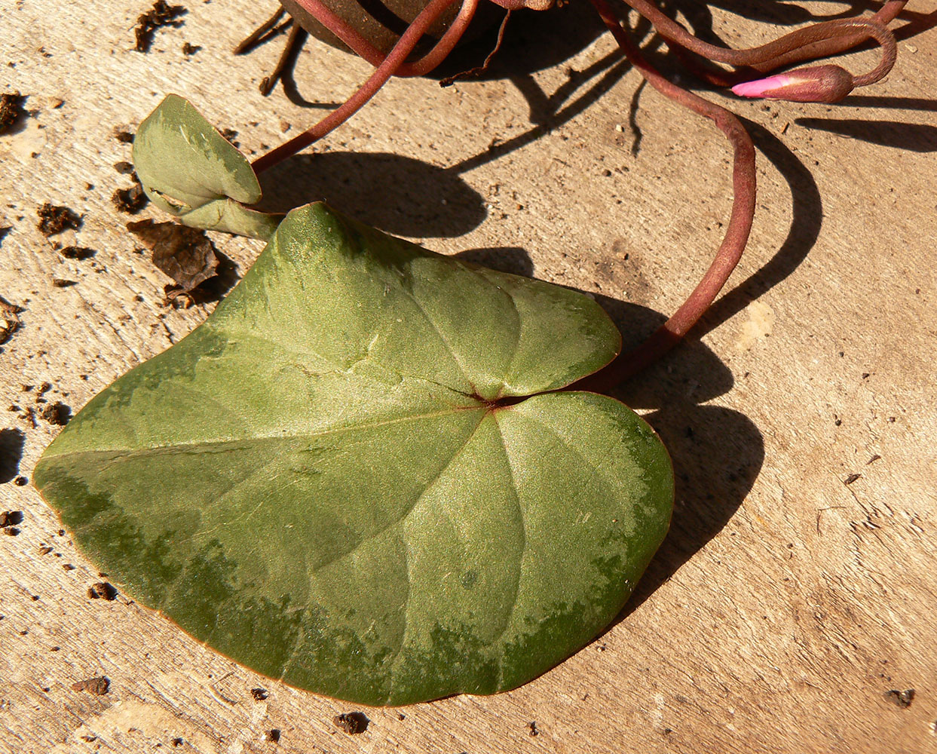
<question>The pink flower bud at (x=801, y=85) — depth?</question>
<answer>0.099 m</answer>
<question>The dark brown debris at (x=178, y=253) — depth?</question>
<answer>0.112 m</answer>
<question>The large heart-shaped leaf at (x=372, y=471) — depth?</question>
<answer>0.090 m</answer>
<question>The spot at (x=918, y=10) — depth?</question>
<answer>0.129 m</answer>
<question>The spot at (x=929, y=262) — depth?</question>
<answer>0.115 m</answer>
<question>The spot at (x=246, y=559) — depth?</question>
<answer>0.088 m</answer>
